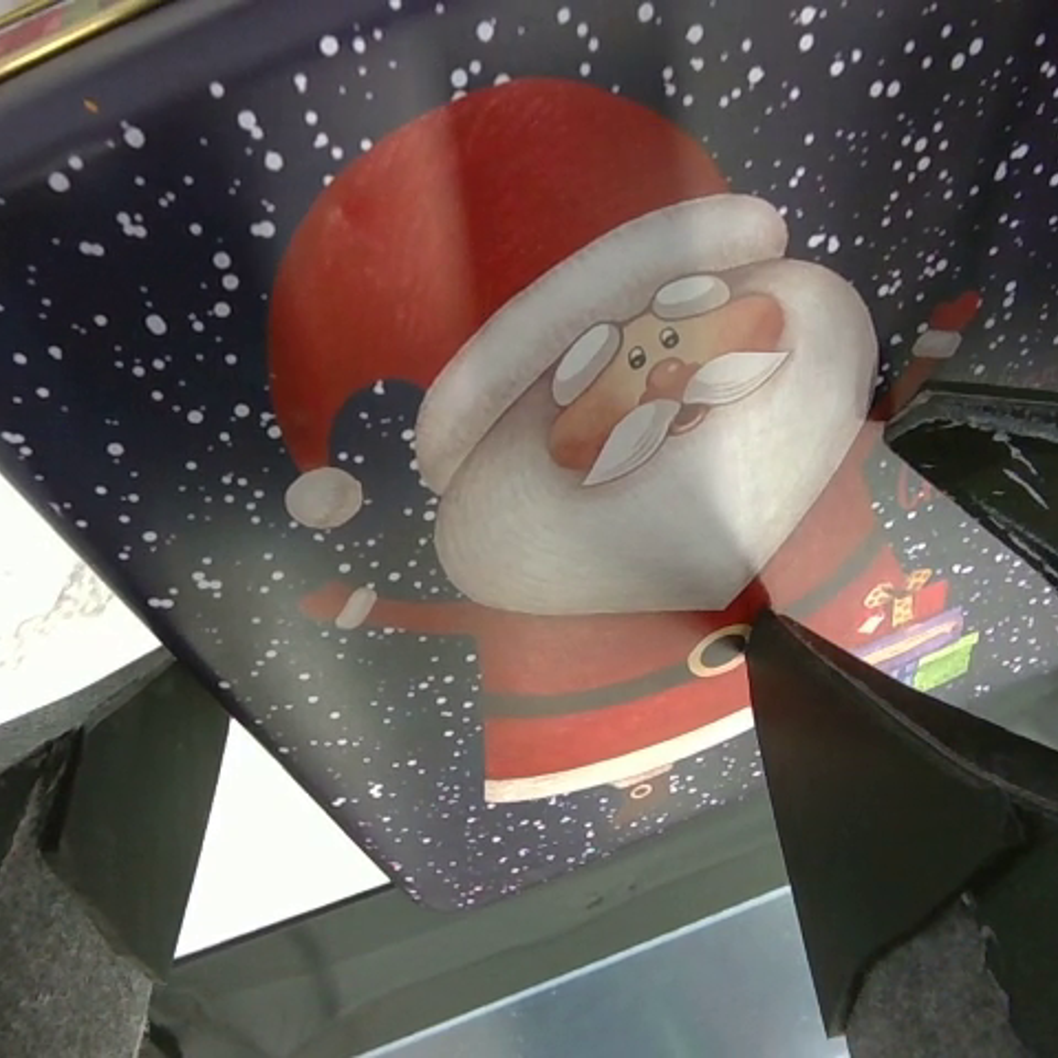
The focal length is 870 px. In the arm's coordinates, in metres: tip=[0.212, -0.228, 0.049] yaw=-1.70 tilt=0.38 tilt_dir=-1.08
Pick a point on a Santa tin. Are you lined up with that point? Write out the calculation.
Santa tin: at (644, 435)
Where the gripper would land: (487, 640)
Error right in the image ≈ 0.016 m
Error up in the image ≈ 0.047 m
Image right, in the arm's axes = (cos(yaw), sin(yaw)) = (cos(-1.70), sin(-1.70)) = (-0.129, -0.992)
Image up, in the arm's axes = (-sin(yaw), cos(yaw)) = (0.992, -0.129)
Move = error right · image right + error up · image up = 0.016 · (-0.129, -0.992) + 0.047 · (0.992, -0.129) = (0.045, -0.022) m
New position = tip + move = (0.212, -0.228) + (0.045, -0.022) = (0.257, -0.250) m
Distance to move = √(0.045² + (-0.022)²) = 0.050 m
Lined up (within 0.02 m)? 0.050 ≥ 0.02, so no
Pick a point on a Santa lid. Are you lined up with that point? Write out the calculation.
Santa lid: at (525, 214)
Where the gripper would land: (487, 640)
Error right in the image ≈ -0.001 m
Error up in the image ≈ 0.079 m
Image right, in the arm's axes = (cos(yaw), sin(yaw)) = (cos(-1.70), sin(-1.70)) = (-0.129, -0.992)
Image up, in the arm's axes = (-sin(yaw), cos(yaw)) = (0.992, -0.129)
Move = error right · image right + error up · image up = -0.001 · (-0.129, -0.992) + 0.079 · (0.992, -0.129) = (0.078, -0.009) m
New position = tip + move = (0.212, -0.228) + (0.078, -0.009) = (0.290, -0.237) m
Distance to move = √(0.078² + (-0.009)²) = 0.079 m
Lined up (within 0.02 m)? 0.079 ≥ 0.02, so no
